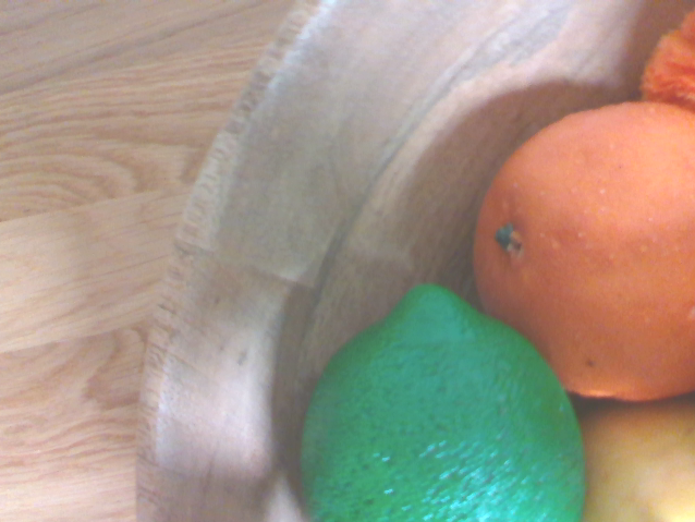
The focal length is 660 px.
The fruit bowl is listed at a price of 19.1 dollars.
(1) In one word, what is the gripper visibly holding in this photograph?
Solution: Nothing
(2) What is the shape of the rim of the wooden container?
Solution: The rim of the wooden container is curved.
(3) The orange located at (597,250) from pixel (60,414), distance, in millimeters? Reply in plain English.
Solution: I'd say 205 mm.
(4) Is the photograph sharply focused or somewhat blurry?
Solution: The photograph is somewhat blurry.
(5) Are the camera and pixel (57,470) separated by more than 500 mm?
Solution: no
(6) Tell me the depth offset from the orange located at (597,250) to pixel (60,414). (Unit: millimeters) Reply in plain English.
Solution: 104 mm farther.
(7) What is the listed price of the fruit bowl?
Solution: 19.1 dollars
